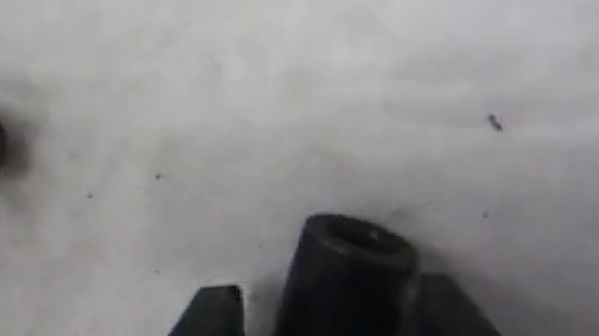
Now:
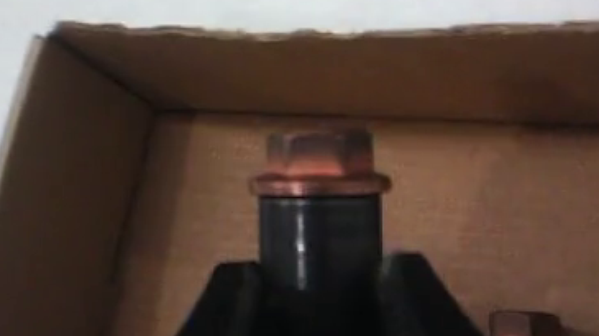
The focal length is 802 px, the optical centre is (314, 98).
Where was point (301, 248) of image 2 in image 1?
moved
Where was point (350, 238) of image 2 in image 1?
moved
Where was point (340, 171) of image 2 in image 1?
moved
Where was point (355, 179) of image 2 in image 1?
moved
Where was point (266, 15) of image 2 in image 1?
out of view
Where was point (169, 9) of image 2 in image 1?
out of view
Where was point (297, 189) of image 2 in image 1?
moved
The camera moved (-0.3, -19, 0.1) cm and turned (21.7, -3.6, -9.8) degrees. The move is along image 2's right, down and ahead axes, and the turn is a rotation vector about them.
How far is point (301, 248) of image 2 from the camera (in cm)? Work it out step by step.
In image 1: it moved, so can't triangulate
Estimated depth ~ 10.6 cm
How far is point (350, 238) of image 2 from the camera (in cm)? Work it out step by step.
In image 1: it moved, so can't triangulate
Estimated depth ~ 10.7 cm
